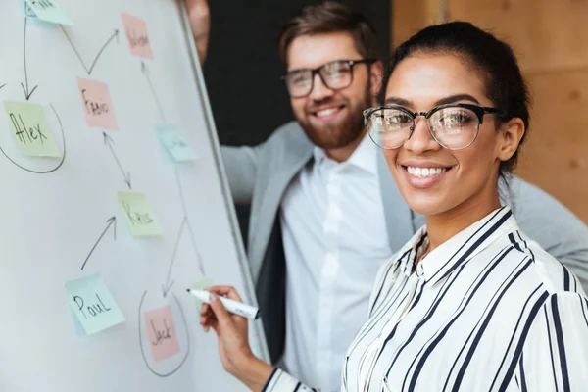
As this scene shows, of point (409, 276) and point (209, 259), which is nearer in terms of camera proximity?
point (409, 276)

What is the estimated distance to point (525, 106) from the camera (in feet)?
3.12

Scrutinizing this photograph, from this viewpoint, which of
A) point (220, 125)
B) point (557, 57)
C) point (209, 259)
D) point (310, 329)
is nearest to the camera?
point (209, 259)

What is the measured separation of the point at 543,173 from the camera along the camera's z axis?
2455 millimetres

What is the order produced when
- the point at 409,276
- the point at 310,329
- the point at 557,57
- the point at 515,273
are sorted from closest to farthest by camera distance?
the point at 515,273 < the point at 409,276 < the point at 310,329 < the point at 557,57

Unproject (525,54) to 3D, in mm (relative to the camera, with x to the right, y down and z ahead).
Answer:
(931, -569, 2453)

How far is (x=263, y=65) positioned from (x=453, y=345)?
148 centimetres

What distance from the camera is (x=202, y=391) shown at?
3.62 ft

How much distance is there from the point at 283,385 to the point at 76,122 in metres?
0.58

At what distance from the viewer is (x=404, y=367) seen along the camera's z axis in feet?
2.67

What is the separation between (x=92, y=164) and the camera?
3.20 ft

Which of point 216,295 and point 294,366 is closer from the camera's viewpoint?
point 216,295

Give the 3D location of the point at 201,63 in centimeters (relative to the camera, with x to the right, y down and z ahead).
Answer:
(-21, -30, 139)

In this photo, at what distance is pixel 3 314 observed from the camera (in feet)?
2.56

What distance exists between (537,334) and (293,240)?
92cm

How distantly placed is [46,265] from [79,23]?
0.41 metres

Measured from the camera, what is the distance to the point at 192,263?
1159 mm

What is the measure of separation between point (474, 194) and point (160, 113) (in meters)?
0.61

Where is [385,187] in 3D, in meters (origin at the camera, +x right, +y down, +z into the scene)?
(0.22, -0.02, 1.44)

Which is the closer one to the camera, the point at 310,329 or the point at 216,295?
the point at 216,295

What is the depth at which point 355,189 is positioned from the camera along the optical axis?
1.56 meters

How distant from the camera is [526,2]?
8.00 feet

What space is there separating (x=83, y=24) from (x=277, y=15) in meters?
1.23
